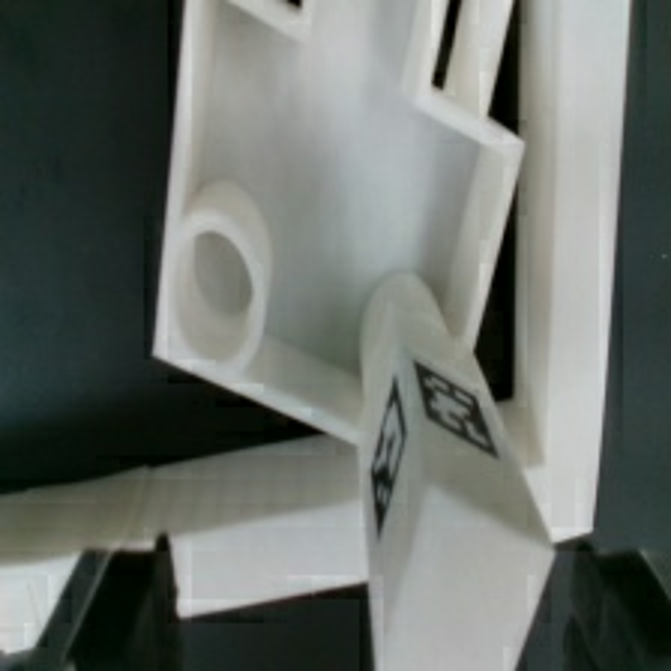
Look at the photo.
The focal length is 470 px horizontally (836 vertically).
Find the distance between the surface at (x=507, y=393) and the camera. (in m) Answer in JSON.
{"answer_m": 0.195}
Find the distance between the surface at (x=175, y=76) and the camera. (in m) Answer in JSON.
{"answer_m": 0.163}
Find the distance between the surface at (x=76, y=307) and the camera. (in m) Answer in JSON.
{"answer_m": 0.178}
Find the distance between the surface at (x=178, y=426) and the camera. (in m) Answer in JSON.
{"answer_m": 0.190}
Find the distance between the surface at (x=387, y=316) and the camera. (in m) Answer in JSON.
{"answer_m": 0.155}
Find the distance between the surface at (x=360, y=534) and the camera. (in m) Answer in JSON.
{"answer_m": 0.169}
